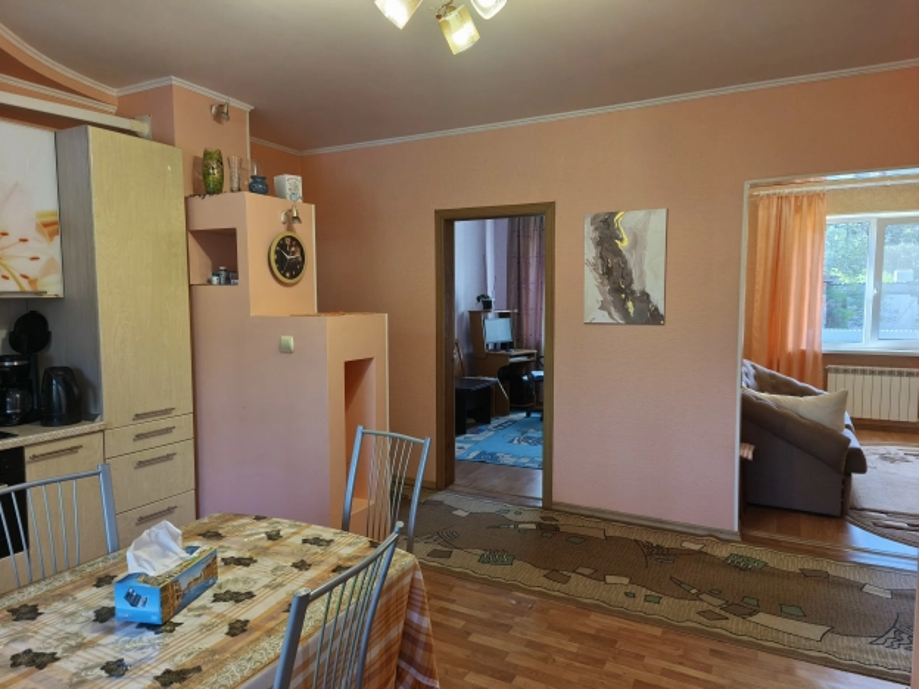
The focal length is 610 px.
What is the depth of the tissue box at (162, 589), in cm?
144.4
